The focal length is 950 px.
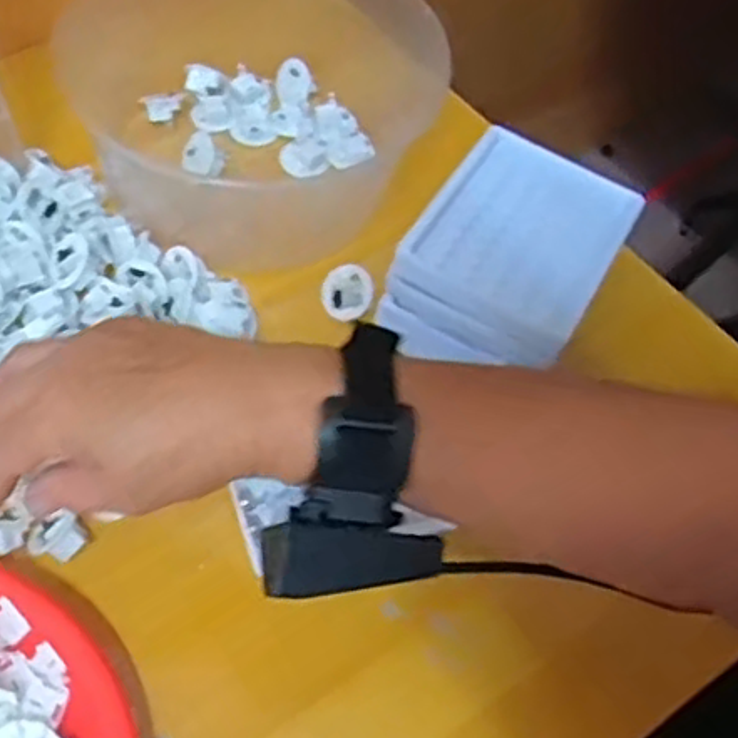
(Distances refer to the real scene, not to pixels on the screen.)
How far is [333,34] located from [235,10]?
79 mm

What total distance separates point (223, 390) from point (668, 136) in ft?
4.037

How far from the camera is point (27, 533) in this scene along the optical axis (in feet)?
1.485

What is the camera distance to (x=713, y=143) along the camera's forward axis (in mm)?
1425

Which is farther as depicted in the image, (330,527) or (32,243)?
(32,243)

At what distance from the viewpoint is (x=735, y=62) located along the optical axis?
4.269 feet

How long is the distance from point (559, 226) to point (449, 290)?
86mm

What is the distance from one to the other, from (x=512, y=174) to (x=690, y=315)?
0.152 metres

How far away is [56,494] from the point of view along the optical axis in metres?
0.385

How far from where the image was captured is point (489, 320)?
501 mm

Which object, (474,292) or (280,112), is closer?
(474,292)

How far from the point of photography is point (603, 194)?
566 millimetres

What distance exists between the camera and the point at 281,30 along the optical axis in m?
0.740

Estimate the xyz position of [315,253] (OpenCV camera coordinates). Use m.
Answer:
(-0.037, -0.074, 0.611)

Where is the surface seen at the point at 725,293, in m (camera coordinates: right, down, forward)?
(0.466, -0.100, 1.342)

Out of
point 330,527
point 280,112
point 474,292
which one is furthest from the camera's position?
point 280,112

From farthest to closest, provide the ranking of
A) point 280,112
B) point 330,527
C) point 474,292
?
point 280,112 > point 474,292 > point 330,527

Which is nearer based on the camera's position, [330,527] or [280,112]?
[330,527]

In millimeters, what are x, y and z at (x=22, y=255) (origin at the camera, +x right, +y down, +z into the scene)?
(-196, -65, 514)

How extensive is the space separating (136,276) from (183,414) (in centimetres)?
20.8

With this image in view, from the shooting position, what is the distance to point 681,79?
1.390 meters

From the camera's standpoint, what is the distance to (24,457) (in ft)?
1.199
